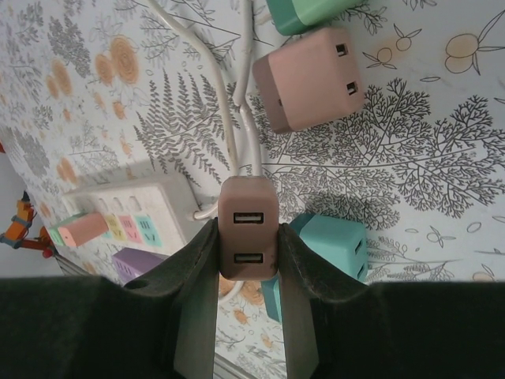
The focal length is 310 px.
### If the image were rotated 90 degrees counterclockwise, would the white power strip be below or above the brown plug at (248, 209)?
(A) above
(B) below
(B) below

### Looking at a see-through print of this image from behind, is the green plug at (293, 16) to the right or left of the white power strip?
(A) right
(B) left
(B) left

### Moving straight from the camera at a steady speed, which of the white power strip or the brown plug at (248, 209) would be reached sooner?
(A) the brown plug
(B) the white power strip
(A) the brown plug

